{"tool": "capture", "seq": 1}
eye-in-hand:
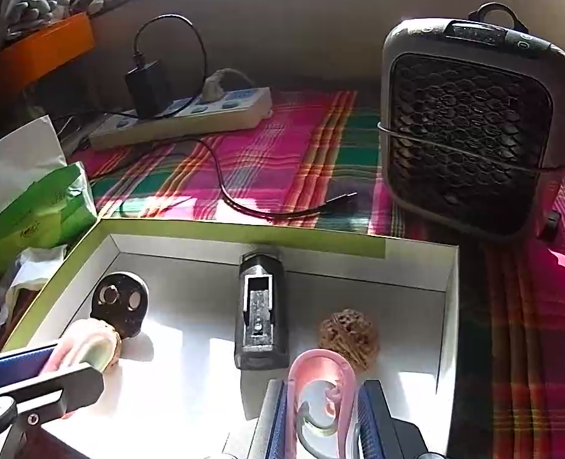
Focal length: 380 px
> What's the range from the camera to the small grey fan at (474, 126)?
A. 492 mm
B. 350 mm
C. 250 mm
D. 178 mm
D.
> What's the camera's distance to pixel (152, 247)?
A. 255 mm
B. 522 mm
A.
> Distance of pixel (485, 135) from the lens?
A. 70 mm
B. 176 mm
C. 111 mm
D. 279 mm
B.
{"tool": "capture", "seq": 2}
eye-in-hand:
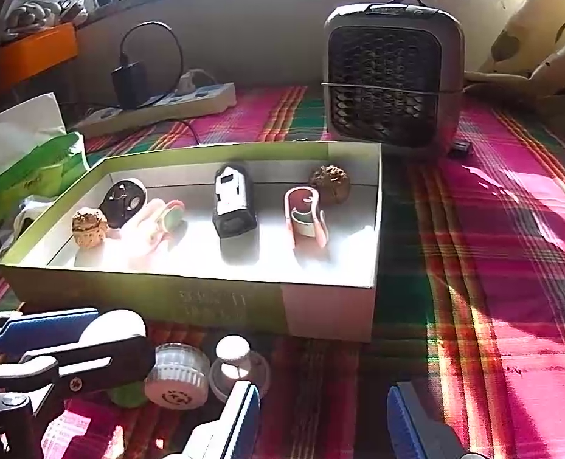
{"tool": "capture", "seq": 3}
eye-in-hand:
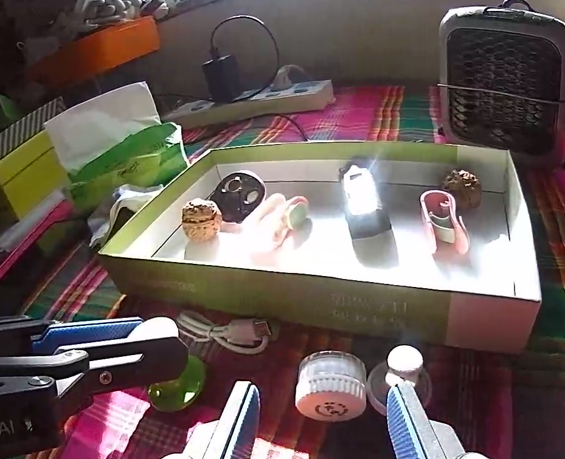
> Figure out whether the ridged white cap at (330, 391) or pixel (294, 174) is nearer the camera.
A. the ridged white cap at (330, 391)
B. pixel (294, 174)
A.
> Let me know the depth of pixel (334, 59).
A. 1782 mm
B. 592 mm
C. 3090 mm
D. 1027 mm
B.
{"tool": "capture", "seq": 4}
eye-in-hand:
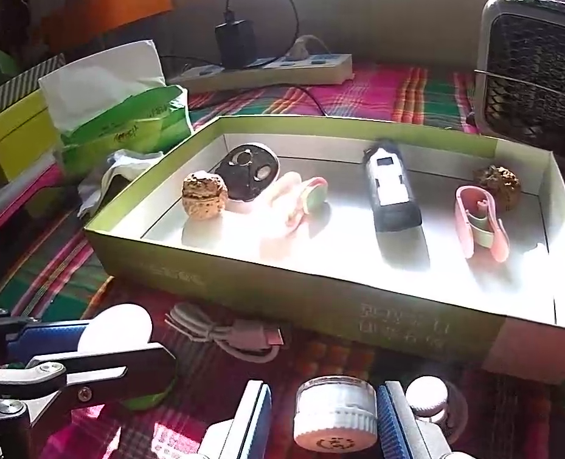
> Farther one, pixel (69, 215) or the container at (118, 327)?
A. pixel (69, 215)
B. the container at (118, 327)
A.
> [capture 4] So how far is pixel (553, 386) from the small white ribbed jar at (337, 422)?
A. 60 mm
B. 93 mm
B.
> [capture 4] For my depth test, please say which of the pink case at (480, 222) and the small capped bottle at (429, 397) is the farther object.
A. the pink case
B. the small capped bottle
A.
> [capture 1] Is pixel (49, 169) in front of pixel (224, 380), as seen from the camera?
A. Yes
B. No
B.
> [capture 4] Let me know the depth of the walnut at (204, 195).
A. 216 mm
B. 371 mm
A.
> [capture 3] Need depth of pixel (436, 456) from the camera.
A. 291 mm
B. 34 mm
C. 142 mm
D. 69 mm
D.
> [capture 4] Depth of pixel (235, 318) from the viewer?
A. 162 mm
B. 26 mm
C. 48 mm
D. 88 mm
A.
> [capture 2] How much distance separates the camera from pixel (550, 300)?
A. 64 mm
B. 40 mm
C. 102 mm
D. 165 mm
D.
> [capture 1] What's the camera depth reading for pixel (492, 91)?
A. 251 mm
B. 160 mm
B.
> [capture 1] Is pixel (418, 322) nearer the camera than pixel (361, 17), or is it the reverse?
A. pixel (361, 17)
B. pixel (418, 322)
B.
